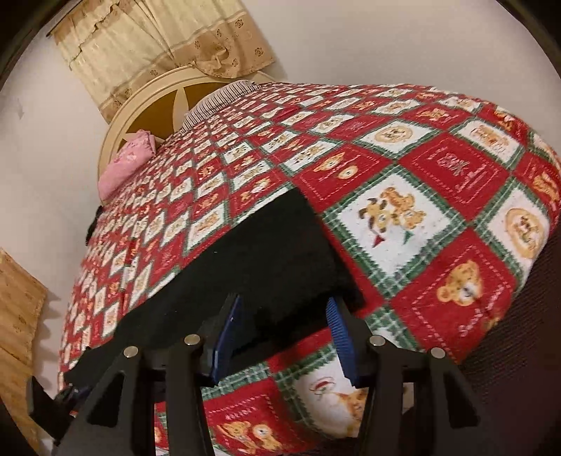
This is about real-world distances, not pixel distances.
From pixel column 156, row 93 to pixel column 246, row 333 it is 188 cm.
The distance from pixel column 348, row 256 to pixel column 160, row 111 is 186 cm.
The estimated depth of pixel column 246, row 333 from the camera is 15 cm.
